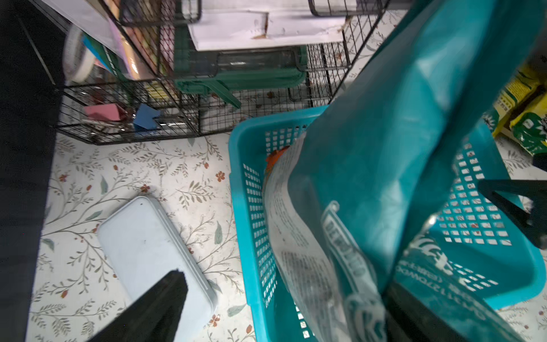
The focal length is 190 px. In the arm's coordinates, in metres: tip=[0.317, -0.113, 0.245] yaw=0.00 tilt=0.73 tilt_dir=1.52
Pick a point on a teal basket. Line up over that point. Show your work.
Teal basket: at (498, 262)
Going straight down, the gripper lands at: (267, 243)
Gap right in the image ≈ 0.316 m
Gap up in the image ≈ -0.026 m
Image right, in the arm's axes = (cos(yaw), sin(yaw)) = (cos(0.00), sin(0.00)) = (1.000, 0.000)
Image up, in the arm's axes = (-sin(yaw), cos(yaw)) = (0.000, 1.000)
Move = gap right × image right + gap up × image up = 0.316 × (1.000, 0.000) + (-0.026) × (0.000, 1.000) = (0.316, -0.026) m
Goal = tip + move = (0.317, -0.113) + (0.316, -0.026) = (0.633, -0.139) m
Length of the move = √(0.316² + (-0.026)²) = 0.317 m
Already lined up (within 0.02 m)? 0.317 ≥ 0.02, so no
